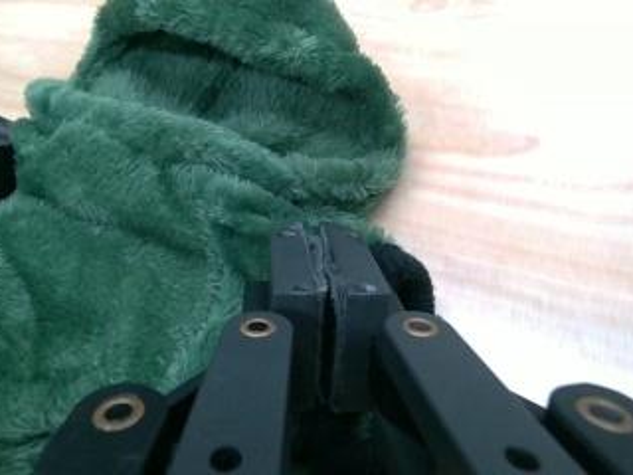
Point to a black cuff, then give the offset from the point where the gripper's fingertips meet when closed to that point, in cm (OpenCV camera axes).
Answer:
(408, 268), offset (2.0, 0.0, -2.0)

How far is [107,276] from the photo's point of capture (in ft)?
0.346

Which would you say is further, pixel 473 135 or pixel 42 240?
pixel 473 135

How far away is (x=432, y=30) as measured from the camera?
6.11 inches

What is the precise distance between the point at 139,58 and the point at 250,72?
48 mm

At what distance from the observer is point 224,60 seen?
0.132 m

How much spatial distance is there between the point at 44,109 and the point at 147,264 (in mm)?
69

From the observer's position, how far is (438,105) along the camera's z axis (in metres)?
0.138

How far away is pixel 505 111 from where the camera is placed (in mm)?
132

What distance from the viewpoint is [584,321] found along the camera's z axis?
0.330 feet

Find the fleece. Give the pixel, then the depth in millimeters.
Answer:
(105, 226), 112 millimeters

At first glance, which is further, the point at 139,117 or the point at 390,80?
the point at 390,80

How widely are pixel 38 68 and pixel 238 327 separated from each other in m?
0.201

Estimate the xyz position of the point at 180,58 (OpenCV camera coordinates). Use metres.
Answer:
(-0.045, -0.060, 0.139)

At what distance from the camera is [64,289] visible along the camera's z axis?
0.336ft

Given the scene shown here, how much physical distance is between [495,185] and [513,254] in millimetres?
21

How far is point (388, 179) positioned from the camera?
11.0cm

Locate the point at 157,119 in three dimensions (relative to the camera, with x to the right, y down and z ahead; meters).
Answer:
(-0.042, -0.031, 0.110)

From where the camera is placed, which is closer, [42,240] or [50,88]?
[42,240]
